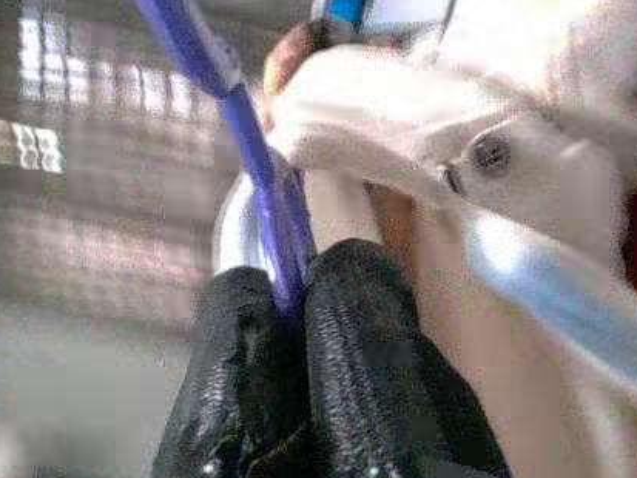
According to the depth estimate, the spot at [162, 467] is 6.0 cm from the camera.
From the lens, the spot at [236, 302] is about 7.5 cm away.
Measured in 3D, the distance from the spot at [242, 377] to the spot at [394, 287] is 2.2 cm.
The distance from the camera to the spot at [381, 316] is 7.0 cm.
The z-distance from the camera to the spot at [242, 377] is 6.5 cm.
